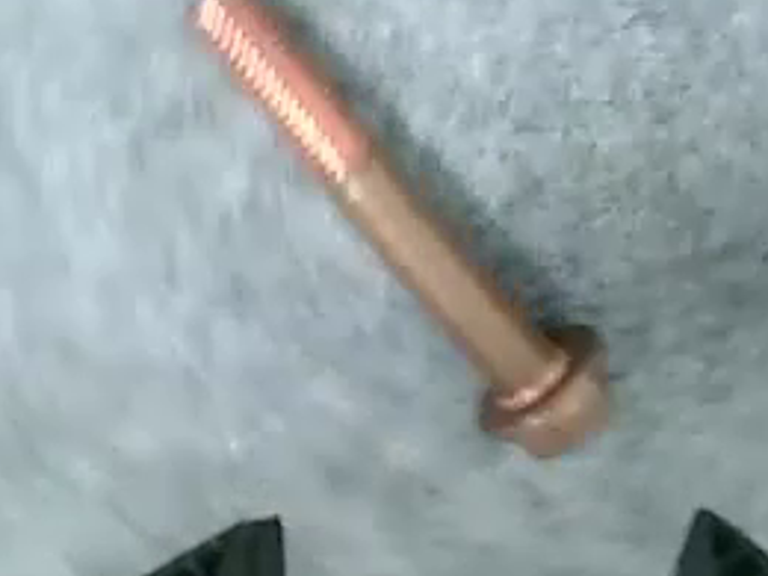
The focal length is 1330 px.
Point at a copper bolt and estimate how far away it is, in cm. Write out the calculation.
Location: (544, 403)
Edges: (210, 45), (590, 435)
Span in pixels = sqrt((590 - 210)**2 + (435 - 45)**2) = 545 px
True span ~ 7.3 cm
Distance = focal length * true span / span in pixels = 1330 * 7.3 / 545 = 17.8 cm
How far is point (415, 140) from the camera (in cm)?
17.3
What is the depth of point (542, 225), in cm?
17.8
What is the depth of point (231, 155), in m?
0.173
